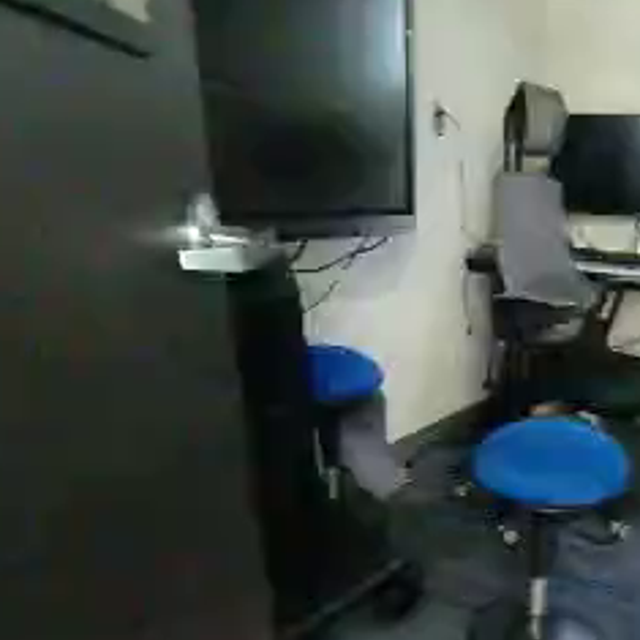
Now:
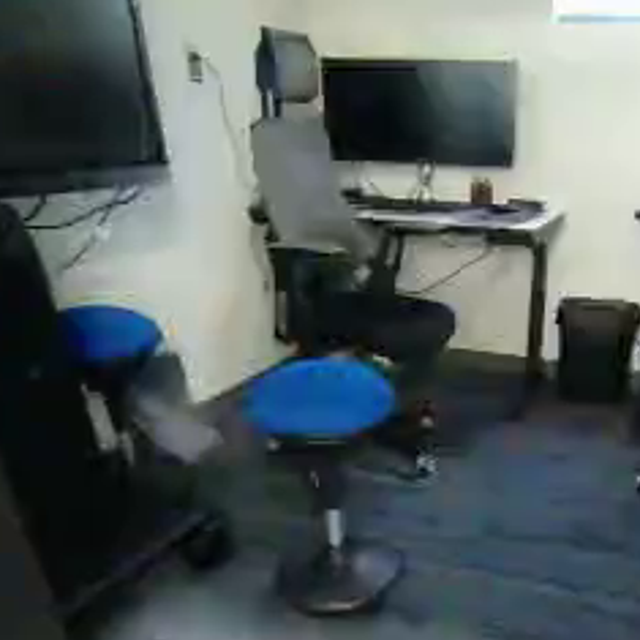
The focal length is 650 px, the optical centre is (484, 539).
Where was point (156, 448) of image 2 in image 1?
[355, 485]
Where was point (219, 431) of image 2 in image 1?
[408, 472]
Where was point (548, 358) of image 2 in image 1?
out of view
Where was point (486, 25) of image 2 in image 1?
out of view
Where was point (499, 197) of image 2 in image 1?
out of view
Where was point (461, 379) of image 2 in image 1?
out of view
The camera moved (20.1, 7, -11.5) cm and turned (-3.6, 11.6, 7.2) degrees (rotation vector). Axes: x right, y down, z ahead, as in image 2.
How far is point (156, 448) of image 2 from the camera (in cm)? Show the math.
Same point in image 1: (355, 485)
Lens distortion: small
With the camera's turn undone = (355, 485) rotated by (3.6, -11.6, -7.2) degrees = (200, 465)
Shift in x = 200 - 156 = 44 px
Pixels from centre = 200 - 484 = -284 px
Depth = (focal length × move right - pixels from centre × move ahead) / shift = (650 × 20.1 - (-284) × (-11.5)) / 44 = (13065 - 3266) / 44 = 9799 / 44 = 222.7 cm
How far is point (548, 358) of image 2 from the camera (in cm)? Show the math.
Same point in image 1: out of view, so can't triangulate
Estimated depth ≈ 322.2 cm
